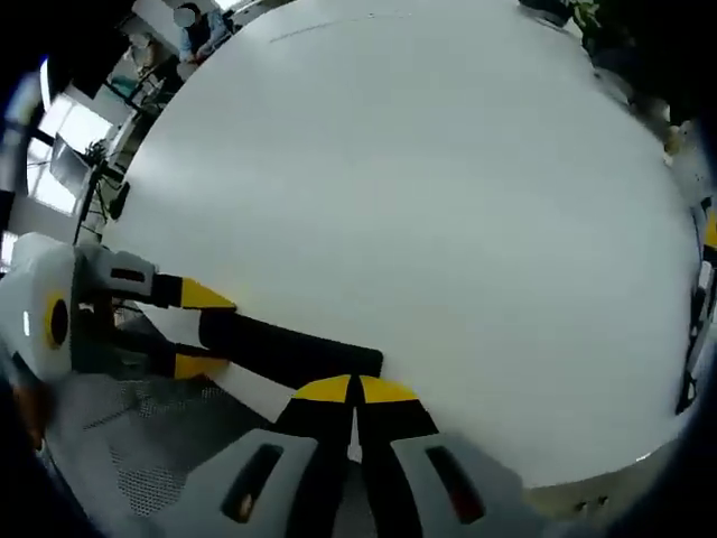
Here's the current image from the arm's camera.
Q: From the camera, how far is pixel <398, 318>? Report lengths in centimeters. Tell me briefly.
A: The distance between the lens and pixel <398, 318> is 13.9 centimeters.
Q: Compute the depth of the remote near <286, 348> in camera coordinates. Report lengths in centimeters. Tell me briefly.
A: Along the camera's viewing axis, the remote near <286, 348> is 14.5 centimeters out.
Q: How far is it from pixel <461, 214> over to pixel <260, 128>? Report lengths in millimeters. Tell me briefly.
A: Pixel <260, 128> lies at a distance from pixel <461, 214> of about 226 millimeters.
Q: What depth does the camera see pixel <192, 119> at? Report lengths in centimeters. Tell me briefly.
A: Pixel <192, 119> is at a depth of 29.6 centimeters.
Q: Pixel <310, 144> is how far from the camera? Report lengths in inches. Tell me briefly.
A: From where the picture was taken, pixel <310, 144> is about 7.3 inches away.
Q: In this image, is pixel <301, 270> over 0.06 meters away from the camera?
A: Yes.
